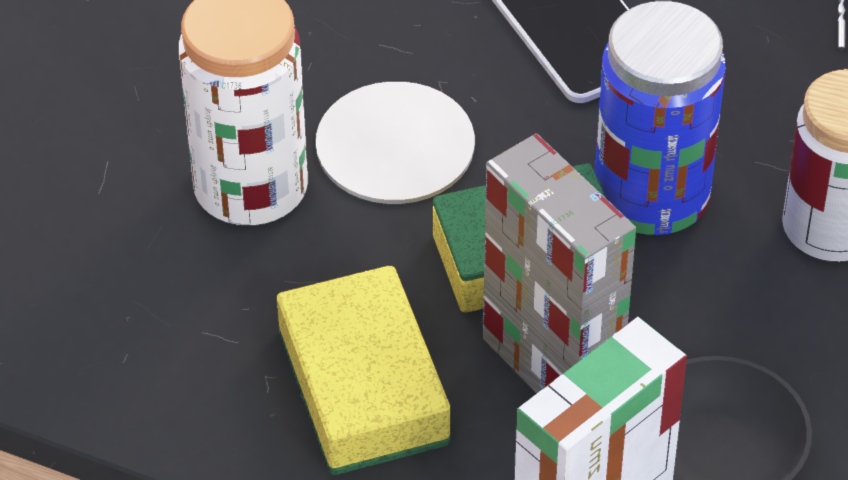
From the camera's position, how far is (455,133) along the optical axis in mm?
1756

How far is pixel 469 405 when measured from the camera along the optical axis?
1621 mm

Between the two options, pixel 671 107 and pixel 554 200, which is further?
pixel 671 107

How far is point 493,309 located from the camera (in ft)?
5.309

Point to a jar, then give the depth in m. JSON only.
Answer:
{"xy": [244, 108], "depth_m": 1.621}

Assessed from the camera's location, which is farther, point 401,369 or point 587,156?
point 587,156

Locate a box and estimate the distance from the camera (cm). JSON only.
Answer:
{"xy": [551, 263], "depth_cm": 152.1}

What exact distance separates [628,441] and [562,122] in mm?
363

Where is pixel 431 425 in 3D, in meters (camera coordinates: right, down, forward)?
(0.004, 0.108, 1.581)

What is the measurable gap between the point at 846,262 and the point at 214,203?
0.397 m

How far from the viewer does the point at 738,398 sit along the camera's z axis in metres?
1.613

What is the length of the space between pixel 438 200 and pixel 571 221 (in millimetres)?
192

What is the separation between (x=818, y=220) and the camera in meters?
1.660

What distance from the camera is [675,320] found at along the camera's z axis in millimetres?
1662

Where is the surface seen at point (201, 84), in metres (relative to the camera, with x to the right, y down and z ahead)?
(-0.133, -0.093, 1.615)

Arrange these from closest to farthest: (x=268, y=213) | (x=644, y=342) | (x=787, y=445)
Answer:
(x=644, y=342) → (x=787, y=445) → (x=268, y=213)

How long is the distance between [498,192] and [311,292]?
0.514ft

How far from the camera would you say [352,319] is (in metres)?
1.616

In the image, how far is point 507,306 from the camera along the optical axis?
5.247ft
